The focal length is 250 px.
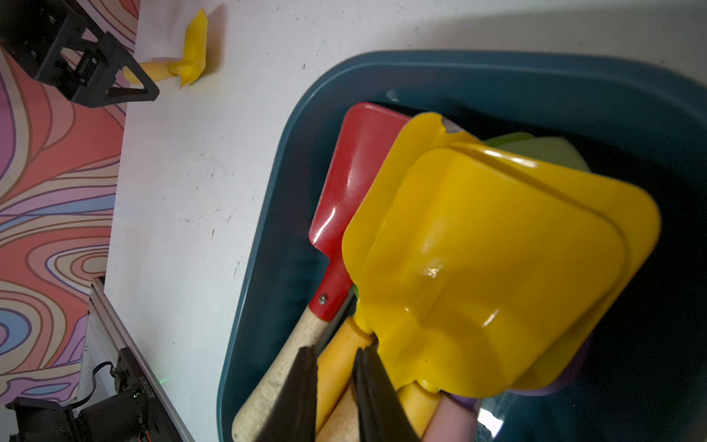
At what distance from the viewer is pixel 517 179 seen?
8.6cm

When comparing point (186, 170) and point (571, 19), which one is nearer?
point (571, 19)

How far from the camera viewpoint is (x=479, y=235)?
0.305 feet

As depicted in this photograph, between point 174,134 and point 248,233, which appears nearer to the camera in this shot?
point 248,233

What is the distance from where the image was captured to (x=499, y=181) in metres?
0.087

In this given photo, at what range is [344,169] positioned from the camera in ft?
0.471

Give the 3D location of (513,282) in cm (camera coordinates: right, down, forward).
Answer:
(6.2, 2.1, 8.9)

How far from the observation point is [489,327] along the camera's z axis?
9.5 cm

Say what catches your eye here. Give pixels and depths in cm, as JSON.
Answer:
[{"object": "yellow shovel", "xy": [478, 267], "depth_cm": 9.5}, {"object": "dark teal storage box", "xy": [497, 76], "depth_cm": 8.7}]

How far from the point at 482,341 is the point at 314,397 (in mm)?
67

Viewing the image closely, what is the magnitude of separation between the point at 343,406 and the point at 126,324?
48.2 cm

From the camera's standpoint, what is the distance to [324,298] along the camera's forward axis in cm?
15.2

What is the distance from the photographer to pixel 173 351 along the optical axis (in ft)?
1.098

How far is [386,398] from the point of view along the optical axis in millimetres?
67

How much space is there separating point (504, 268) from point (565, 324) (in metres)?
0.022

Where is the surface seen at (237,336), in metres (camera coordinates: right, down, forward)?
(-0.070, 0.072, 0.166)

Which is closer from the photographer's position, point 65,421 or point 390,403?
point 390,403

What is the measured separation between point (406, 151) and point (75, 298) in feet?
2.394
